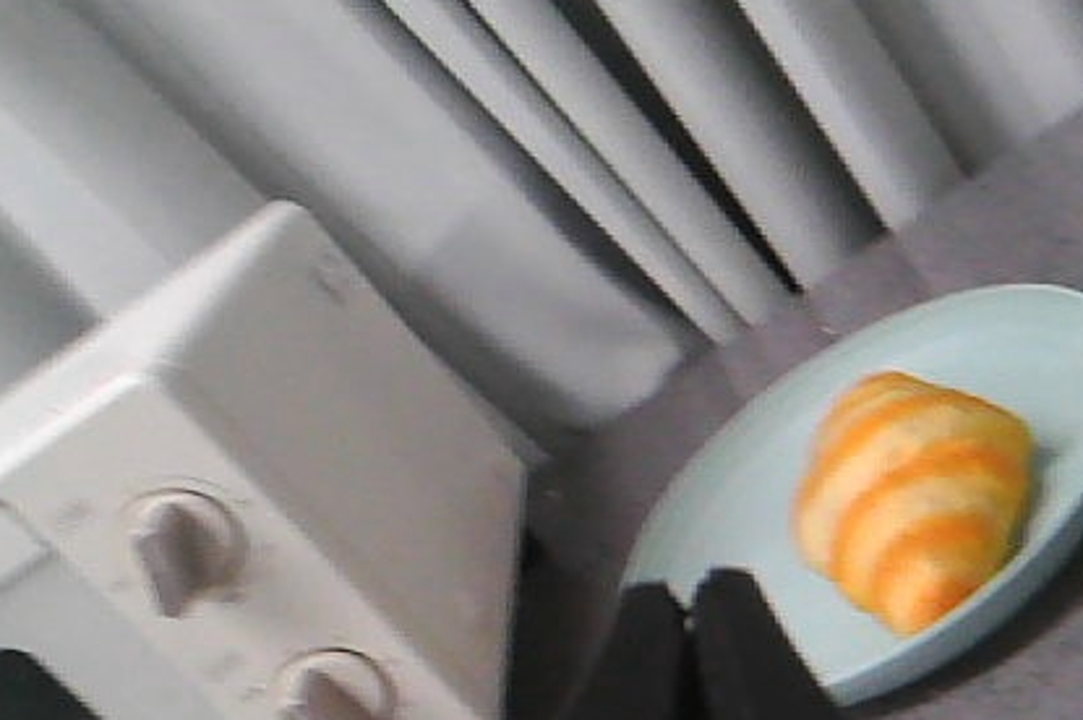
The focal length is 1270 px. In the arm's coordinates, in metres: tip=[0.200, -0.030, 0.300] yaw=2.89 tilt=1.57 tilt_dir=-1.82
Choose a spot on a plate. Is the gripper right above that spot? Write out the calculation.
Plate: at (1066, 390)
Going straight down, the gripper lands: below the picture
Error right in the picture ≈ 0.039 m
Error up in the picture ≈ 0.309 m
Picture right, in the arm's axes = (cos(yaw), sin(yaw)) = (cos(2.89), sin(2.89)) = (-0.969, 0.249)
Picture up, in the arm's axes = (-sin(yaw), cos(yaw)) = (-0.249, -0.969)
Move = error right × picture right + error up × picture up = 0.039 × (-0.969, 0.249) + 0.309 × (-0.249, -0.969) = (-0.115, -0.290) m
Goal = tip + move = (0.200, -0.030) + (-0.115, -0.290) = (0.085, -0.320) m
Length of the move = √((-0.115)² + (-0.290)²) = 0.312 m
Lined up (within 0.02 m)? 0.312 ≥ 0.02, so no
